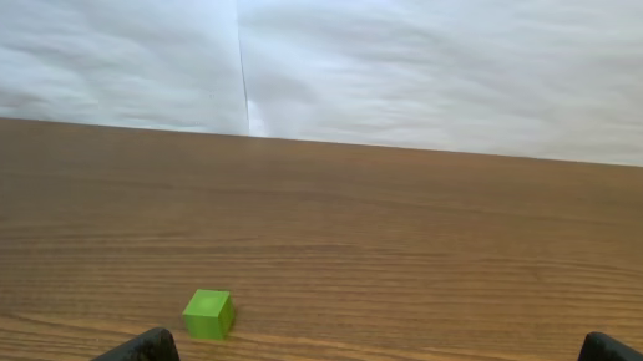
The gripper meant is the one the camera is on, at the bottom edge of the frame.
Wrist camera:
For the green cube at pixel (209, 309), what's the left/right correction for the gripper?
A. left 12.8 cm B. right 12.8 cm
A
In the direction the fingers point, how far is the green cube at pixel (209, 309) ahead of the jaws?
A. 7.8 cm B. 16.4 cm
B
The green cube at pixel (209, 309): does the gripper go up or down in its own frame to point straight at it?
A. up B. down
B
